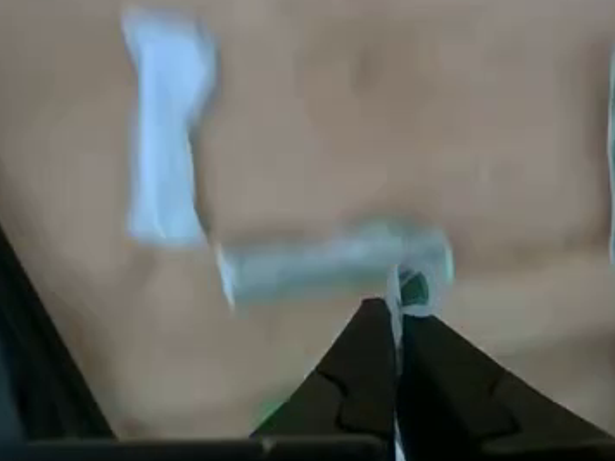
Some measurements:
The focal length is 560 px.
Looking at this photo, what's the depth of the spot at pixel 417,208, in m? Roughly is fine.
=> about 0.20 meters
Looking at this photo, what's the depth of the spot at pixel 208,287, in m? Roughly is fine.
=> about 0.22 meters
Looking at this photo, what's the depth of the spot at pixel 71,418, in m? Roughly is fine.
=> about 0.23 meters
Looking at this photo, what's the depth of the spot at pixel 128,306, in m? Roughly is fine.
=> about 0.23 meters
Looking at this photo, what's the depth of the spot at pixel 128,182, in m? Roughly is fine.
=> about 0.20 meters
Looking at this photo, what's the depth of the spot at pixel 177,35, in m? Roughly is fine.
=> about 0.18 meters
